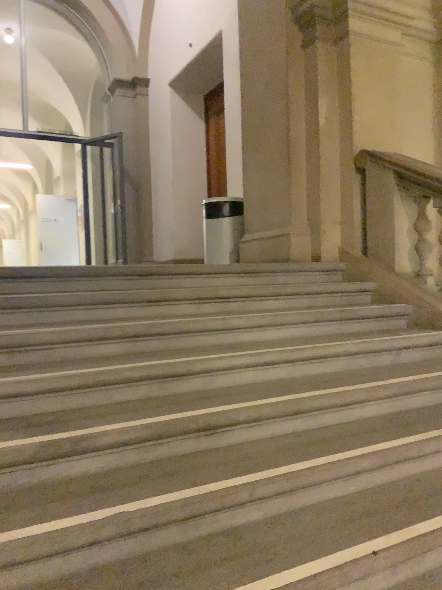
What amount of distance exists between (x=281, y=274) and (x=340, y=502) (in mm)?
1896

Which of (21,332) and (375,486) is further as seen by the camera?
(21,332)

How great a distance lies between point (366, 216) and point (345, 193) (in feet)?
0.82

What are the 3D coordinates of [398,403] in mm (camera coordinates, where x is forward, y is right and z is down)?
(2387, 868, 558)

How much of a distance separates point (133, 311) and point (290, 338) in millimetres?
886

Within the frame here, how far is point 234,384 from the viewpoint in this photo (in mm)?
2260

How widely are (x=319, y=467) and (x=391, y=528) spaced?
0.97 ft

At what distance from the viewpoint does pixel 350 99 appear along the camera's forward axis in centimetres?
381

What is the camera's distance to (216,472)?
68.5 inches

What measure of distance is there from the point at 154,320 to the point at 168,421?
852 millimetres

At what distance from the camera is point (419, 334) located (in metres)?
3.09

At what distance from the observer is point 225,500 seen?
1619 mm

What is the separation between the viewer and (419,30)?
13.7 feet

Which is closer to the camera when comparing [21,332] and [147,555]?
[147,555]

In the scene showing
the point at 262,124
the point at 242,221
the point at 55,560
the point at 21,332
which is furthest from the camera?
the point at 242,221

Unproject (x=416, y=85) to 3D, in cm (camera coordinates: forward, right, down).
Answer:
(423, 170, -175)

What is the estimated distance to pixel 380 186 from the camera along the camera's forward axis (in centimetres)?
363

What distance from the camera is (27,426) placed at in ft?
5.91

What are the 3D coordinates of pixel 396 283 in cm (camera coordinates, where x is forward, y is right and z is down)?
(337, 121, -3)

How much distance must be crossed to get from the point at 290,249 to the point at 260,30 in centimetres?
191

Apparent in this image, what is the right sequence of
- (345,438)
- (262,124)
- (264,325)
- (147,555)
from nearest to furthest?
1. (147,555)
2. (345,438)
3. (264,325)
4. (262,124)

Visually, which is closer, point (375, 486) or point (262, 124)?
point (375, 486)

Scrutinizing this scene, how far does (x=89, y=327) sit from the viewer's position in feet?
7.87
